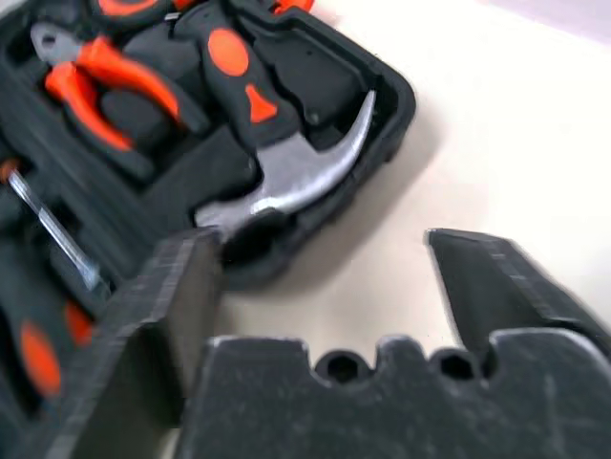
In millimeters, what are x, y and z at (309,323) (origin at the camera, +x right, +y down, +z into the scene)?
(3, 40, 160)

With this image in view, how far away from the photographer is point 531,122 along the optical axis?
0.19 metres

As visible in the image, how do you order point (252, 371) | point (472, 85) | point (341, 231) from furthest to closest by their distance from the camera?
1. point (472, 85)
2. point (341, 231)
3. point (252, 371)

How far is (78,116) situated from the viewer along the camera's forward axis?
0.20 metres

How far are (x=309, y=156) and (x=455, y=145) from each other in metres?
0.07

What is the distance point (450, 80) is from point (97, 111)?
19.4 cm

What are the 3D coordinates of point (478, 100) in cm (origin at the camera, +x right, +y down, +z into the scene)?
(9.2, -6.7, 19.7)

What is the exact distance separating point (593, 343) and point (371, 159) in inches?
5.26

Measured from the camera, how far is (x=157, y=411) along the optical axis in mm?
68

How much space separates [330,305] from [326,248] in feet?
0.09

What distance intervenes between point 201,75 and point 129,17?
0.07 m

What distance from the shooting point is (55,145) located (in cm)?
19.7

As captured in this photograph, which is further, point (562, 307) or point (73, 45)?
point (73, 45)

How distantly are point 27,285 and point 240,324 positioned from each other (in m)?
0.10

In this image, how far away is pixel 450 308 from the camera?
96 mm

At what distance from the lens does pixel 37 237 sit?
0.598 feet

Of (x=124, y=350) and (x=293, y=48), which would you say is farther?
(x=293, y=48)

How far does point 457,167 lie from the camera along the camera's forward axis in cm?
18.3

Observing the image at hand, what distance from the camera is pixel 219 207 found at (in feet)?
0.58

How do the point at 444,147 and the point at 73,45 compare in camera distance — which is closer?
the point at 444,147

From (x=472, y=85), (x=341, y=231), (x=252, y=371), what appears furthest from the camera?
(x=472, y=85)

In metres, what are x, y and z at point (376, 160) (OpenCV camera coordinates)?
(0.035, -0.033, 0.182)

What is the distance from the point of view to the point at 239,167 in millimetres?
182
